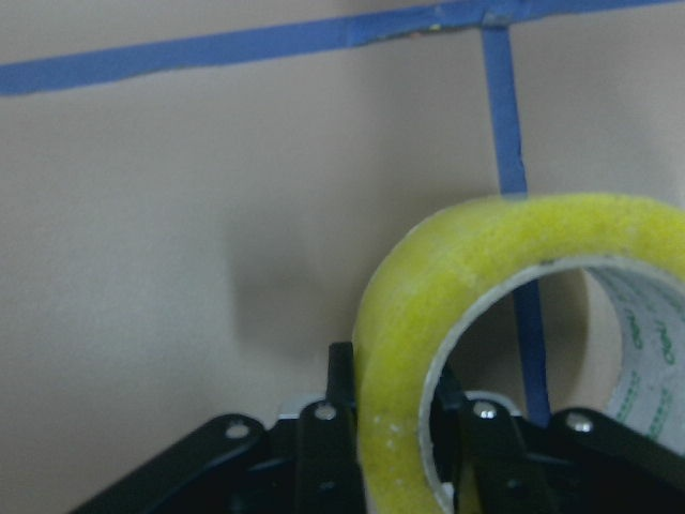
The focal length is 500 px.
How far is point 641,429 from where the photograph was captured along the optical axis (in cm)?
16.5

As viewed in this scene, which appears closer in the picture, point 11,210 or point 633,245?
point 633,245

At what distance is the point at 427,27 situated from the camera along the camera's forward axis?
0.553ft

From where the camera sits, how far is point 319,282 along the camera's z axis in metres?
0.173

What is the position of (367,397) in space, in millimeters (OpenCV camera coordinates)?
(4, 34, 120)

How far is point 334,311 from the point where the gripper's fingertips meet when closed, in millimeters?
30

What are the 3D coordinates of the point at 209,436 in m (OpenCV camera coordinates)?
(-0.030, 0.038, 0.105)

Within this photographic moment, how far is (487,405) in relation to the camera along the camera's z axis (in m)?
0.115

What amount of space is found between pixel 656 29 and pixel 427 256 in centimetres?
13.3

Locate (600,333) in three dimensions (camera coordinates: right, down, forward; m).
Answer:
(0.095, 0.030, 0.191)

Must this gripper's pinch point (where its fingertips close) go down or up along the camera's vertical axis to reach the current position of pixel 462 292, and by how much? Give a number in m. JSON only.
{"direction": "up", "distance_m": 0.030}

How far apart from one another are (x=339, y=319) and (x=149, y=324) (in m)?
0.064

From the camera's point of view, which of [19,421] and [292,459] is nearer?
[292,459]

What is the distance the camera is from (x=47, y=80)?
15.3cm

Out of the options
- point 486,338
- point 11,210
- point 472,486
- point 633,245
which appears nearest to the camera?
point 472,486

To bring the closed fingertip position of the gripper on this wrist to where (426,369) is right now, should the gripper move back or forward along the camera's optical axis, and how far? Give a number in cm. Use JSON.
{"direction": "back", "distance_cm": 4.0}

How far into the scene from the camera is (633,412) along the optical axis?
172mm

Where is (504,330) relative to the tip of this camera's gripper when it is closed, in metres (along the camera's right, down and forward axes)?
(0.045, -0.011, 0.025)

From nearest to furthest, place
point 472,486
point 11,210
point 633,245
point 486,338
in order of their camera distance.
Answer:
point 472,486, point 633,245, point 11,210, point 486,338

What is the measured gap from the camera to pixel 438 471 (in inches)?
4.79

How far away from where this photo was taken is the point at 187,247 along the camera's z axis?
0.165m

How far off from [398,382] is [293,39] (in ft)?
0.374

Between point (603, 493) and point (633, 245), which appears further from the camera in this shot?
point (633, 245)

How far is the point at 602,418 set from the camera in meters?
0.108

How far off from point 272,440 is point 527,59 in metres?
0.150

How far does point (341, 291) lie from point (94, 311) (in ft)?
0.267

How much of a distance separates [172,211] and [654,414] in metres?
0.170
